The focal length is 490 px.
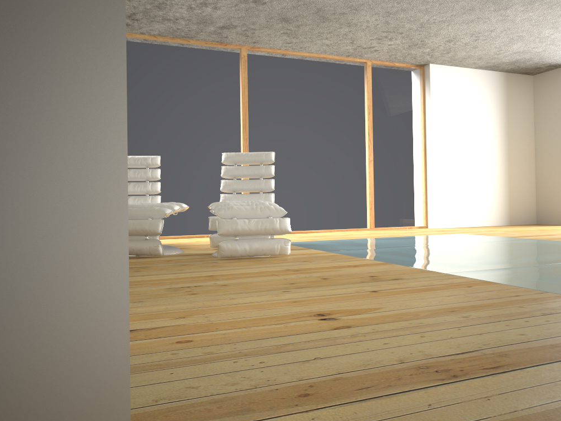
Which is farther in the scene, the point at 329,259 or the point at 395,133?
the point at 395,133

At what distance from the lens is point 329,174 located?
680cm

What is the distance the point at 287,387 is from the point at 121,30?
862 millimetres

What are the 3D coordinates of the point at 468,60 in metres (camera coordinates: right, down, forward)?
(2.75, -2.19, 7.14)

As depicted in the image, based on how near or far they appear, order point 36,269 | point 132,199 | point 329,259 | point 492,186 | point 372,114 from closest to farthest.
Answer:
point 36,269 → point 329,259 → point 132,199 → point 372,114 → point 492,186

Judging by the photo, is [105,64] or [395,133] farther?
[395,133]

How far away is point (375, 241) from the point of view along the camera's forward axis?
17.0 ft

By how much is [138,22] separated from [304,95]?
232 centimetres

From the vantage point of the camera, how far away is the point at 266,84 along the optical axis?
21.1 ft

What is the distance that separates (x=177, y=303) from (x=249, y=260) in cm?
154

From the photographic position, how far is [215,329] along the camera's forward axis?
164cm

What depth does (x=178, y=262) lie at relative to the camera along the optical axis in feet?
11.6

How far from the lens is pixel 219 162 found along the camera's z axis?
20.4 ft

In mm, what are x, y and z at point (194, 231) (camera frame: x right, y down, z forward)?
(-1063, 253, 6094)

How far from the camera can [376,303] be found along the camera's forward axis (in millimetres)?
2016

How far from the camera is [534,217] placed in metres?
8.07

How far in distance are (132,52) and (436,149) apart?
14.6 feet

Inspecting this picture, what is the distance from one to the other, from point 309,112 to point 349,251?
307 centimetres

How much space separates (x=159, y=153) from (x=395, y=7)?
3.14 m

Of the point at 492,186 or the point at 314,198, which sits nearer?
the point at 314,198

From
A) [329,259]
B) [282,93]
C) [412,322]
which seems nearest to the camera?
[412,322]

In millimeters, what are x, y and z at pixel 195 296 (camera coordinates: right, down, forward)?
(-382, 387, 2228)

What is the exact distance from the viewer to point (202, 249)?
455 cm
